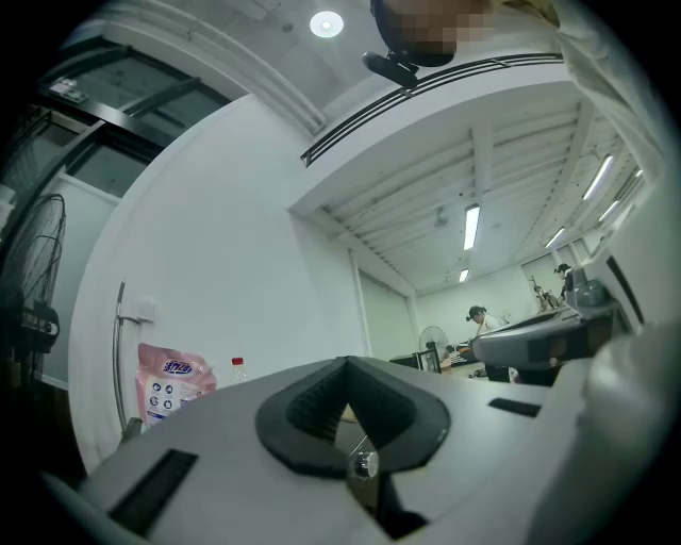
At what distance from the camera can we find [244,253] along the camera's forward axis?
0.99 meters

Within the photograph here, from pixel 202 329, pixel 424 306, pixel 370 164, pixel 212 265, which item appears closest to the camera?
pixel 202 329

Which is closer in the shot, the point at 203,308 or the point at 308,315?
the point at 203,308

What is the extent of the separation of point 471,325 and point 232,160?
20.222ft

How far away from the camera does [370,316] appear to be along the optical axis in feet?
8.33

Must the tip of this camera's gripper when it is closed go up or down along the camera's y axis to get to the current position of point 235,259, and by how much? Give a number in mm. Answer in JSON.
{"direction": "up", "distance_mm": 156}

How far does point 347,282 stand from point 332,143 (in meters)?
1.88

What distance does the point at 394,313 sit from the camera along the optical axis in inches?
141.61

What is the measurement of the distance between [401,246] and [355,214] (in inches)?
51.42

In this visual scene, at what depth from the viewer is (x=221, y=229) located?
0.89 m

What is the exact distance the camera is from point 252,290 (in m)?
0.96

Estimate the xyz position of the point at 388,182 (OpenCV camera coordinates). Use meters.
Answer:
(0.535, -1.054, 1.636)

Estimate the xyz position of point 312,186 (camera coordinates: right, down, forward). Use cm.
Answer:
(-27.3, -81.3, 135.2)

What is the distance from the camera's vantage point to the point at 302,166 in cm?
212.8

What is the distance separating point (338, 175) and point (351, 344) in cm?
168.3

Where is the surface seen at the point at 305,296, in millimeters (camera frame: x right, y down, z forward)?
(-312, 187, 1360)

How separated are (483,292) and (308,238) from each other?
5434 mm

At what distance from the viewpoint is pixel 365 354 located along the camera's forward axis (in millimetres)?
1795

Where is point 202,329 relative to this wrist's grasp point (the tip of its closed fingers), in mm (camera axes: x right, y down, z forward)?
(-717, 225, 530)

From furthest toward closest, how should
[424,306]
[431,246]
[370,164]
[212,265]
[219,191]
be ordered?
[424,306], [431,246], [370,164], [219,191], [212,265]

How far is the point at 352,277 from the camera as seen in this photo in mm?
2239

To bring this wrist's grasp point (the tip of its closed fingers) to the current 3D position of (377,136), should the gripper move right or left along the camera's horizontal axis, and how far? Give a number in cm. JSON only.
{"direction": "right", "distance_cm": 27.0}

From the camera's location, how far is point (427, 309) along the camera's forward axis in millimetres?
4719

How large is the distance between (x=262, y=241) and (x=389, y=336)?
2788 mm

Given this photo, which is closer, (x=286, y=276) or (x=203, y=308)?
(x=203, y=308)

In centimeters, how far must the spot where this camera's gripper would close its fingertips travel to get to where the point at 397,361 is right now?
255.0

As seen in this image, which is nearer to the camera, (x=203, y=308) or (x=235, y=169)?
(x=203, y=308)
